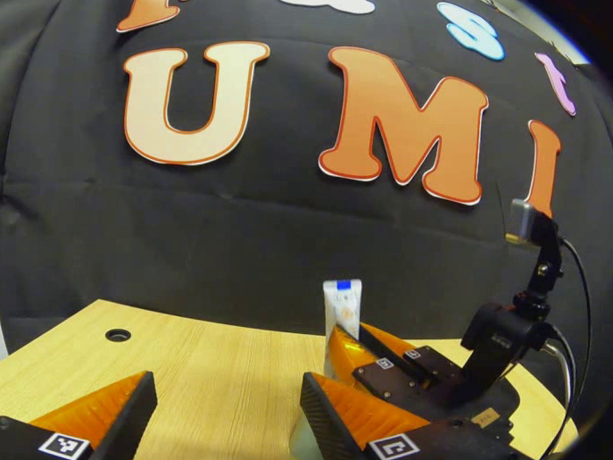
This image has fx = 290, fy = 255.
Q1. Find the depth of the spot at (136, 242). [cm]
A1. 52.3

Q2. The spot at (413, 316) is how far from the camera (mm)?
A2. 623

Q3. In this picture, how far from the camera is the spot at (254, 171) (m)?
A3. 0.525

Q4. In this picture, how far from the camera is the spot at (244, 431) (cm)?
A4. 28.8

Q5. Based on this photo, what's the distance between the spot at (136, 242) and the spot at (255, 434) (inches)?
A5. 19.0

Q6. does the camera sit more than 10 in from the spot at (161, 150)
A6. Yep.

